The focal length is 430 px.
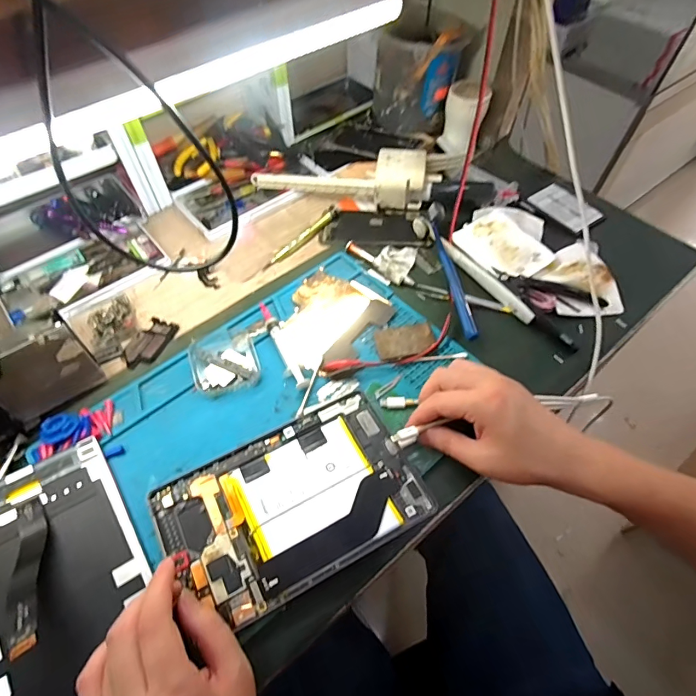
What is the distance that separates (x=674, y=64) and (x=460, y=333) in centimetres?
98.2

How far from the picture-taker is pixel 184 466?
0.370 meters

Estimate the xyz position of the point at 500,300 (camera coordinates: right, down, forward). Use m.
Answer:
(0.165, -0.051, 0.473)

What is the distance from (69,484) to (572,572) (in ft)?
3.729

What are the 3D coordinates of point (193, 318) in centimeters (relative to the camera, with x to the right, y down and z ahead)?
(-17.2, -3.3, 47.4)

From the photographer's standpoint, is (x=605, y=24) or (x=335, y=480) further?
(x=605, y=24)

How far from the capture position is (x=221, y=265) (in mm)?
511

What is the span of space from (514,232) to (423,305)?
0.157 meters

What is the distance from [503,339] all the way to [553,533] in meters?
0.853

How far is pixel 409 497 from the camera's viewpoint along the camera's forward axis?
0.351 meters

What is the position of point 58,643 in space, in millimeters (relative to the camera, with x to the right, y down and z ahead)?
(-208, 213, 295)

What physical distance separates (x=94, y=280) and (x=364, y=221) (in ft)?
1.087

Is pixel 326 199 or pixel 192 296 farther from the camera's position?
pixel 326 199

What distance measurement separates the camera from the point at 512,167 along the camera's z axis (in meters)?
0.651

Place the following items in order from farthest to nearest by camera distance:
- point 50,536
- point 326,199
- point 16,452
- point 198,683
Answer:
point 326,199, point 16,452, point 50,536, point 198,683

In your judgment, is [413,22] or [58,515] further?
[413,22]

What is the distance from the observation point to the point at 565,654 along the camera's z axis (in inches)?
20.17

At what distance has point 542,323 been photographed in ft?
1.491

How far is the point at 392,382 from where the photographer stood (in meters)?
0.420

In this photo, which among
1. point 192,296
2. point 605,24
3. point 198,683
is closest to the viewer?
point 198,683

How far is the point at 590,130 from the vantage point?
1.160 m

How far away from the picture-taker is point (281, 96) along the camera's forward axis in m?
0.581

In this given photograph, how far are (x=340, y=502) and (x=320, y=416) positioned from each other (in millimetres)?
79
